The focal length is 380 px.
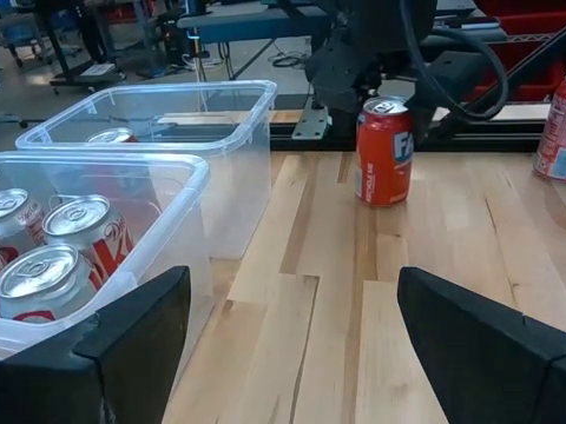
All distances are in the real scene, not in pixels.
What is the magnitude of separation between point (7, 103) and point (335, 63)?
5.027 m

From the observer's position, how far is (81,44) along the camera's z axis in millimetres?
4631

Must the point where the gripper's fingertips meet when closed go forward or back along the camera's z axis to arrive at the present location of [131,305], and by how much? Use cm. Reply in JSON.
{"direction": "back", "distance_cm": 3.3}

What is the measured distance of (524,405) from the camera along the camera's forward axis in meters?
0.065

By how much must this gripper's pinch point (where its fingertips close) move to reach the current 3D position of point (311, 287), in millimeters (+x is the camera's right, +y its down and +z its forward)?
(24, 56, 273)

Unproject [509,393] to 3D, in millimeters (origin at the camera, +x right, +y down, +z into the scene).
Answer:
(39, 32, 68)

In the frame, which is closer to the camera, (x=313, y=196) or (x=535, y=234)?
(x=535, y=234)

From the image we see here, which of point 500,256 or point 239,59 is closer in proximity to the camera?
point 500,256

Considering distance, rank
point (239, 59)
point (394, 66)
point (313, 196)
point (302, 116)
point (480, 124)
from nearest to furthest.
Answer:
point (394, 66) < point (313, 196) < point (480, 124) < point (302, 116) < point (239, 59)

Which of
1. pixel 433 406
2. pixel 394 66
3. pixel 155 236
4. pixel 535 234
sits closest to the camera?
pixel 155 236

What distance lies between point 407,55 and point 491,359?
0.361 meters

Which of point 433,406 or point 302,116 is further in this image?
point 302,116

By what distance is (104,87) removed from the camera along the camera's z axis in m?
4.244

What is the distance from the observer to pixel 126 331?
6.6 cm

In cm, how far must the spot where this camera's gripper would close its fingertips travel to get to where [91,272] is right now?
20.7

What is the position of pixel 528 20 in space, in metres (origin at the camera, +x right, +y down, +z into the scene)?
(1.211, -0.947, 1.950)

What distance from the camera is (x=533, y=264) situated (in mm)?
385

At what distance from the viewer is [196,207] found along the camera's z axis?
0.927ft

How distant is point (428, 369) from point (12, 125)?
440.8 centimetres

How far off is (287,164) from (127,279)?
1.378ft

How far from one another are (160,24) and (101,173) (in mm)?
4985

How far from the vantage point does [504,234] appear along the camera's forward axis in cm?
42.4

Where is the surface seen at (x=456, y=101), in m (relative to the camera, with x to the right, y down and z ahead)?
(0.155, -0.099, 0.351)

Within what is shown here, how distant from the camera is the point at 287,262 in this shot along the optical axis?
0.416 meters

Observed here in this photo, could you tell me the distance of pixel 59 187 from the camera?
354 millimetres

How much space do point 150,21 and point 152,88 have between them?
4913mm

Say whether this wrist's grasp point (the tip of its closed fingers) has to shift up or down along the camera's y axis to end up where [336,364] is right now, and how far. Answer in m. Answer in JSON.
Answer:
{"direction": "down", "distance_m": 0.104}
